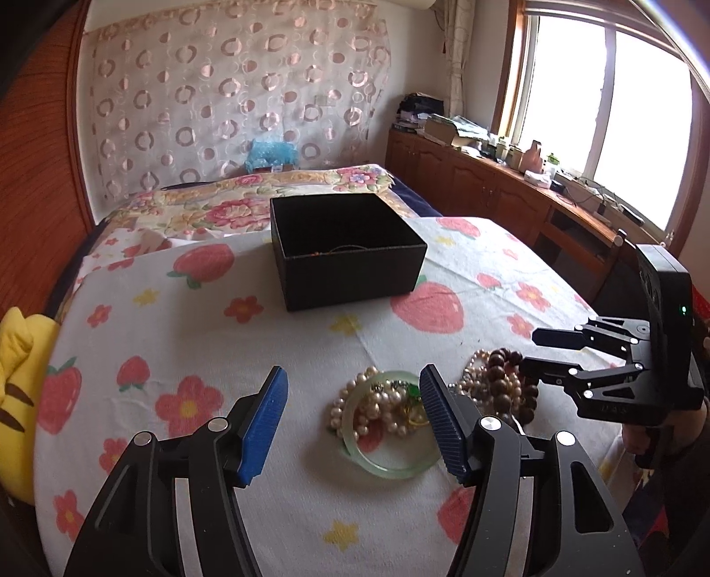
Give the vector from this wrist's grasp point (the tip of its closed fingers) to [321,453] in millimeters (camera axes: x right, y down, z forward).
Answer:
(-20, 60, 21)

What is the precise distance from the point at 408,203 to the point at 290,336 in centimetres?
112.3

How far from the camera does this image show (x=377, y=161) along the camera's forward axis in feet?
7.038

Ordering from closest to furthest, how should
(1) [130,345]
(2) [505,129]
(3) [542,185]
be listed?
(1) [130,345] < (3) [542,185] < (2) [505,129]

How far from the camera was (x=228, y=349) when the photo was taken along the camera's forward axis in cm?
19.9

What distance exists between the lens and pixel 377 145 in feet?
6.699

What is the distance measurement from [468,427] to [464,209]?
1.732 metres

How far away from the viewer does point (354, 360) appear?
207 millimetres

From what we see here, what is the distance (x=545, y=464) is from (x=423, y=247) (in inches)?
8.05

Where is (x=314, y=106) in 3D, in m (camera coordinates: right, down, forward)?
(-0.299, -1.459, 1.642)

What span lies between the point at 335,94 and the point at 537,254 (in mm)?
1760

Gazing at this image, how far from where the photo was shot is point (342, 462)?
0.148 metres

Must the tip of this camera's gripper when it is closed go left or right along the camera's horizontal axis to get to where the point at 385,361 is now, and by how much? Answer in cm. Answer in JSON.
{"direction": "right", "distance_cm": 2.4}

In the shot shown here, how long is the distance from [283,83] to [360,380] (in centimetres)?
210.4

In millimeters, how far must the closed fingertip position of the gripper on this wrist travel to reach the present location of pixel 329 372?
72

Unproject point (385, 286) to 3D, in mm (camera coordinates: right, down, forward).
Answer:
(29, -14, 254)

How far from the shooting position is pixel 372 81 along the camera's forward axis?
1.611 metres

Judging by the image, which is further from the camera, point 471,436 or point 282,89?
point 282,89

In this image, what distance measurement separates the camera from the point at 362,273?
233 mm

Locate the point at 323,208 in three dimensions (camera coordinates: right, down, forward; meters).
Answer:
(-0.037, -0.109, 0.306)

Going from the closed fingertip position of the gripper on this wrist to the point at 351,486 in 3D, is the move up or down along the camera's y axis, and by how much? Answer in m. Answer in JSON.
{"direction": "down", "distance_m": 0.076}

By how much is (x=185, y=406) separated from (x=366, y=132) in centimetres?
228.6

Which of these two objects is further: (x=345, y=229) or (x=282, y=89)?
(x=282, y=89)

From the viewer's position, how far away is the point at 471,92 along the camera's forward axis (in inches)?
60.01

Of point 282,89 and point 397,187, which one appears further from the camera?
point 282,89

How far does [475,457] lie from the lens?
6.4cm

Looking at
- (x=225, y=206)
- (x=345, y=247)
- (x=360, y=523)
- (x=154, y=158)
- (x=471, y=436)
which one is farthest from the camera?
(x=154, y=158)
